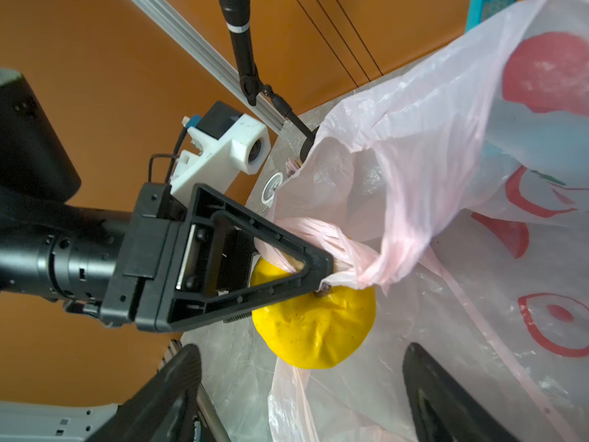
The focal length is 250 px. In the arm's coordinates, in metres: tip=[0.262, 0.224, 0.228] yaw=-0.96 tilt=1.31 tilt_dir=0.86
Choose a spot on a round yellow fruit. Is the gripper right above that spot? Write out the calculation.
Round yellow fruit: pixel (316, 330)
Where the gripper would land: (471, 410)
Offset right in the image ≈ -0.020 m
Offset up in the image ≈ 0.022 m
Image right, in the arm's axes = (cos(yaw), sin(yaw)) = (cos(-0.96), sin(-0.96)) = (0.574, -0.819)
Image up, in the arm's axes = (-sin(yaw), cos(yaw)) = (0.819, 0.574)
Move = offset right · image right + offset up · image up = -0.020 · (0.574, -0.819) + 0.022 · (0.819, 0.574) = (0.007, 0.029) m
Target = tip + move = (0.262, 0.224) + (0.007, 0.029) = (0.269, 0.253) m
Length of the move = √(0.007² + 0.029²) = 0.030 m
Lined up (within 0.02 m)? 0.030 ≥ 0.02, so no
